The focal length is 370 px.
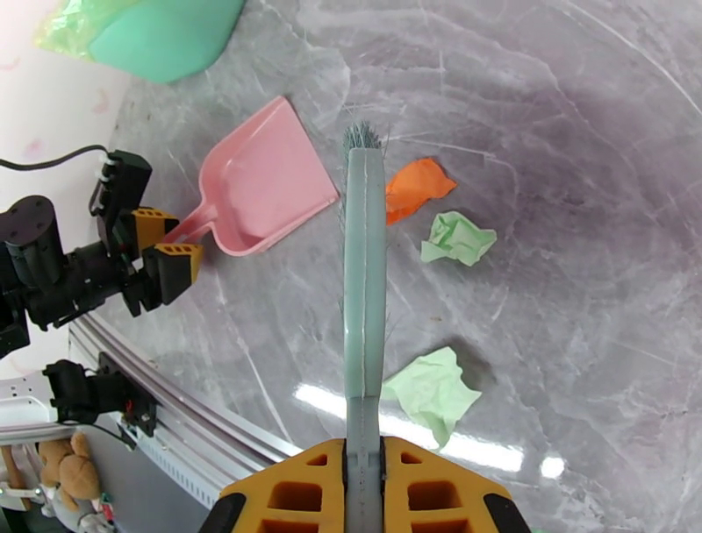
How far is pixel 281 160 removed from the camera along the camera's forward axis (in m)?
0.359

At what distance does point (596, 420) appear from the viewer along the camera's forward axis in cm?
21.6

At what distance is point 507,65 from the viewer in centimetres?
26.5

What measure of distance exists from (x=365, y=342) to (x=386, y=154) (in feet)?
0.837

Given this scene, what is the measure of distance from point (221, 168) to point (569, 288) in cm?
37.3

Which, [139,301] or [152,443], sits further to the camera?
[152,443]

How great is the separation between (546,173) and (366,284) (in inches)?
9.08

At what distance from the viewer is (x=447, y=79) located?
289mm

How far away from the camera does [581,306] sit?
0.231 m

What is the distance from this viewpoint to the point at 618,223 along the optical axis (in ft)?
0.727

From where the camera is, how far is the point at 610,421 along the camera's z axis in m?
0.210

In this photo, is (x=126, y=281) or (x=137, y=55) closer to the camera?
(x=126, y=281)

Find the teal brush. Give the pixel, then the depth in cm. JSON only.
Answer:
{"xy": [365, 307], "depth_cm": 8.2}

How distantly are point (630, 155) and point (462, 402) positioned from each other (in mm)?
236

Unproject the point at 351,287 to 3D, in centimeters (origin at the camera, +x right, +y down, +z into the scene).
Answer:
(-0.2, 0.5, 8.2)

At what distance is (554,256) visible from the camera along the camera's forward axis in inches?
9.59

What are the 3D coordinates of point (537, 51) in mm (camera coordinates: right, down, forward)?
(155, -189, 252)

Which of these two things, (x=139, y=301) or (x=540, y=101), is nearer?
(x=540, y=101)
